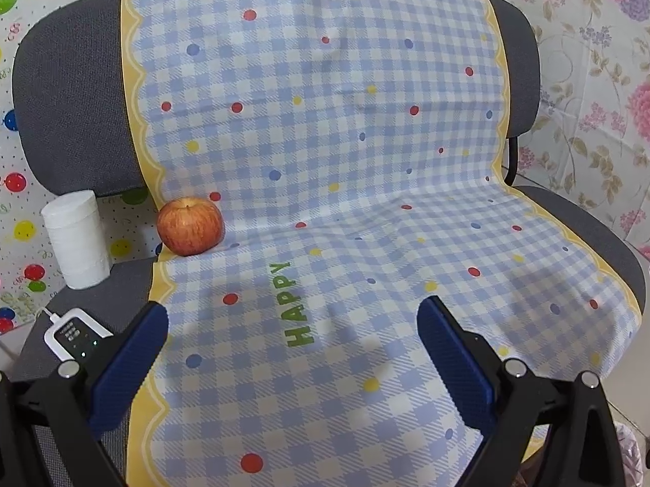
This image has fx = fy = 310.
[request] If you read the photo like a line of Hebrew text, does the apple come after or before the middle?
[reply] after
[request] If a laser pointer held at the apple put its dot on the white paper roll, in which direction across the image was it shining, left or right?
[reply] left
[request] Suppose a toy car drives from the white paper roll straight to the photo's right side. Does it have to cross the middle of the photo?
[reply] yes
